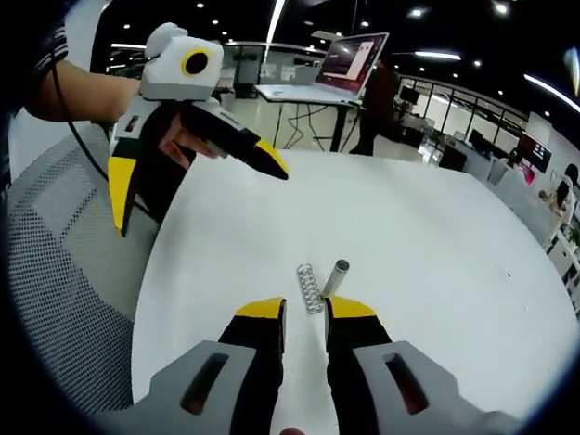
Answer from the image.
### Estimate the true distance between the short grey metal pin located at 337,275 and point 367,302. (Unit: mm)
Approximately 67 mm.

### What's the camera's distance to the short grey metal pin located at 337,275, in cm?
Maybe 14.7 cm.

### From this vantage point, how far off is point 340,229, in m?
Its depth is about 0.266 m.

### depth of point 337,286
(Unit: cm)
Close to 15.9 cm.

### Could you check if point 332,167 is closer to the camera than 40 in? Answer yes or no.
Yes

